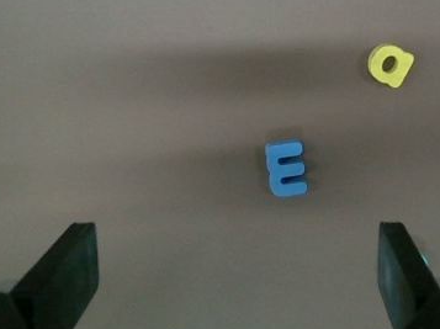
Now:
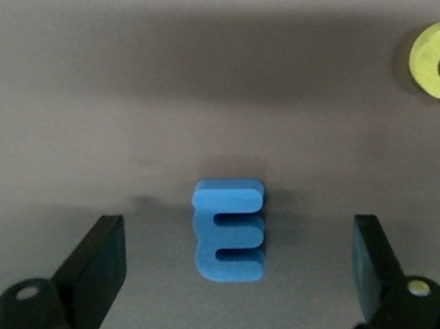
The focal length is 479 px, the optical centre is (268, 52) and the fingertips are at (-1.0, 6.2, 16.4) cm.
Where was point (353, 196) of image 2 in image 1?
[349, 139]
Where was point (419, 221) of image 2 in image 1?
[385, 148]
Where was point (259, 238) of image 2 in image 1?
[302, 169]
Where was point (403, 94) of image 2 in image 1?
[366, 83]
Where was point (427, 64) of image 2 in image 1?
[376, 66]
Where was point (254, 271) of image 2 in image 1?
[302, 188]
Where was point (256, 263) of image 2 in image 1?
[303, 183]
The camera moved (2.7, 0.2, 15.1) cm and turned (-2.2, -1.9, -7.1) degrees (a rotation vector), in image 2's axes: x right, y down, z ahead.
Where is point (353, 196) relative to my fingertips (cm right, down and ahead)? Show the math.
Match in image 1: (349, 139)
Lens distortion: small
Without the rotation = (349, 139) rotated by (2.2, 1.9, 7.1) degrees = (355, 131)
Shift in y = 131 - 196 = -65 px
Pixels from centre = 131 - 52 = 79 px
Depth = (focal length * move down - pixels from centre * move ahead) / shift = (479 * 0.2 - 79 * 15.1) / (-65) = (95.8 - 1192.9) / (-65) = -1097.1 / (-65) = 16.9 cm
Right of the camera = (x - centre x) * depth / focal length = (353 - 268) * 16.9 / 479 = 3.0 cm
Down from the camera = (y - centre y) * depth / focal length = (196 - 52) * 16.9 / 479 = 5.1 cm
From the fingertips = (right, down, depth) - fingertips = (3.0, 5.1, 16.9) - (-1.0, 6.2, 16.4) = (4.0, -1.1, 0.5) cm
Would the fingertips close on that exact spot? maybe
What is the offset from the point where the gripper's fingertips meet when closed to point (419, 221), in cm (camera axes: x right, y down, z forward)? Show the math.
Match in image 1: (385, 148)
Lens distortion: small
Without the rotation = (385, 148) rotated by (2.2, 1.9, 7.1) degrees = (389, 144)
Shift in y = 144 - 221 = -77 px
Pixels from centre = 144 - 52 = 92 px
Depth = (focal length * move down - pixels from centre * move ahead) / shift = (479 * 0.2 - 92 * 15.1) / (-77) = (95.8 - 1389.2) / (-77) = -1293.4 / (-77) = 16.8 cm
Right of the camera = (x - centre x) * depth / focal length = (419 - 268) * 16.8 / 479 = 5.3 cm
Down from the camera = (y - centre y) * depth / focal length = (221 - 52) * 16.8 / 479 = 5.9 cm
From the fingertips = (right, down, depth) - fingertips = (5.3, 5.9, 16.8) - (-1.0, 6.2, 16.4) = (6.3, -0.3, 0.4) cm
Would the fingertips close on that exact spot? no
